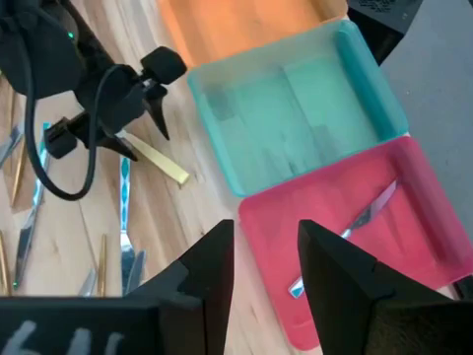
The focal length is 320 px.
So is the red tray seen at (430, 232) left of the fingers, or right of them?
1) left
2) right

2

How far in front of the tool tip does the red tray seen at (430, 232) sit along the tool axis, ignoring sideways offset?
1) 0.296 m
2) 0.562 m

1

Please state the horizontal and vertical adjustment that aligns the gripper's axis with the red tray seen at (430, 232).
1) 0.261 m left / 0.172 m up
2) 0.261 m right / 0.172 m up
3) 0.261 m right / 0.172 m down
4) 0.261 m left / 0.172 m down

3

